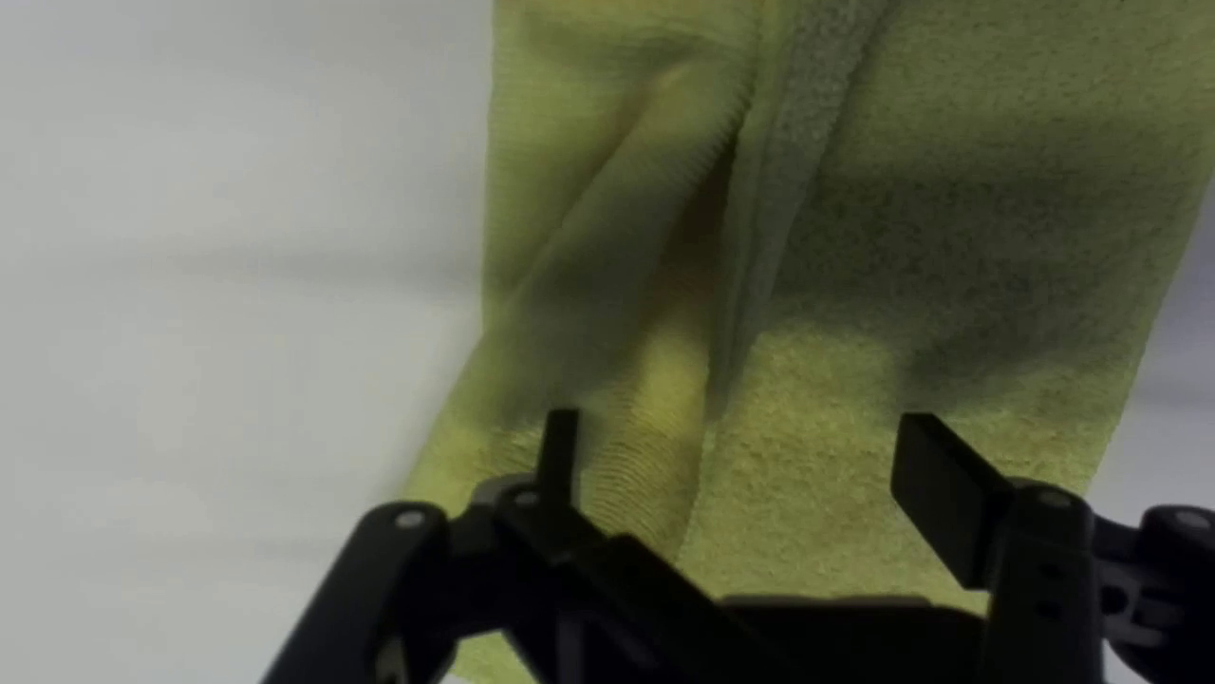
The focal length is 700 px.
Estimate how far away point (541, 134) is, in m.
0.154
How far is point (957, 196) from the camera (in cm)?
15.7
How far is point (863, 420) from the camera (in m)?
0.179
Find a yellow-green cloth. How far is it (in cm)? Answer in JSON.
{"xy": [816, 243], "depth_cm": 16.2}
